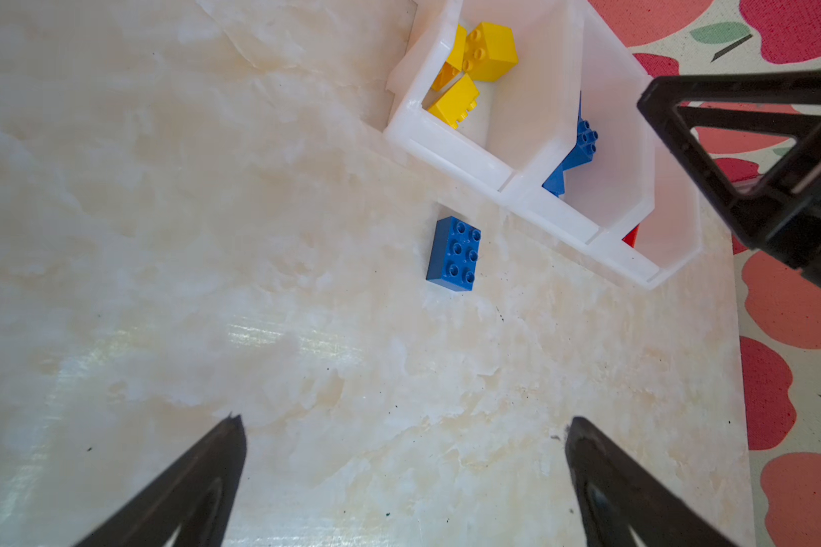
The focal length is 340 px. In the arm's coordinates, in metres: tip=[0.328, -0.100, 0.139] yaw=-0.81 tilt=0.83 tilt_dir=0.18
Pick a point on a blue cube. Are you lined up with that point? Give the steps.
Blue cube: at (453, 260)
Spot straight below the gripper: (291, 370)
Gap right in the image ~ 0.112 m
Gap up in the image ~ 0.068 m
Image right, in the arm's axes = (cos(yaw), sin(yaw)) = (cos(-0.81), sin(-0.81)) = (0.689, -0.724)
Image up, in the arm's axes = (-sin(yaw), cos(yaw)) = (0.724, 0.689)
Move = gap right * image right + gap up * image up = 0.112 * (0.689, -0.724) + 0.068 * (0.724, 0.689) = (0.126, -0.034) m
Target = tip + move = (0.328, -0.100) + (0.126, -0.034) = (0.454, -0.134) m
Length of the move = sqrt(0.126**2 + (-0.034)**2) = 0.131 m
Lined up (within 0.02 m)? 0.131 >= 0.02, so no
